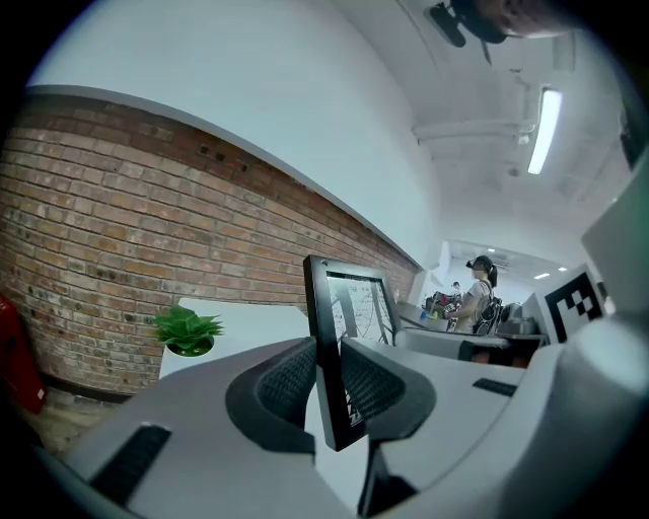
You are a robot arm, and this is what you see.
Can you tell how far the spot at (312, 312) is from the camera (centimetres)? 11.7 centimetres, roughly.
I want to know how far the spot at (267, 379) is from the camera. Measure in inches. It's roughly 2.4 inches from the lens.
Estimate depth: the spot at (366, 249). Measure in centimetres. Maybe 134.3 centimetres.
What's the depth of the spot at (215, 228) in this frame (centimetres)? Its depth is about 57.7 centimetres.
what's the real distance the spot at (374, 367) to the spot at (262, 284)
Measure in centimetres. I get 79.5 centimetres.
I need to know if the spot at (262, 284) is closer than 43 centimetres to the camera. No
